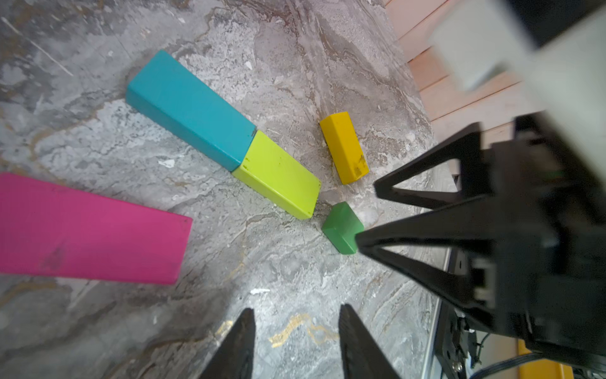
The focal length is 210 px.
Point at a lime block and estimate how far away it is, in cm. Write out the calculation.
Position in the image: (278, 174)
Edge pixels: (246, 153), (316, 200)
Size in pixels = √((316 − 246)² + (200 − 153)²) = 84 px
Actual size ≈ 5.8 cm
Distance = focal length × actual size / size in pixels = 210 × 5.8 / 84 = 14.5 cm
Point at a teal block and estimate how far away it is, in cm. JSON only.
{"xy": [190, 108], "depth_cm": 10.9}
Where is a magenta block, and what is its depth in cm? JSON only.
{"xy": [88, 229], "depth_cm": 7.8}
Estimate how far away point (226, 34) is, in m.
0.15
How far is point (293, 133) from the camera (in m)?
0.17
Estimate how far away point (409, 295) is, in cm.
23.9
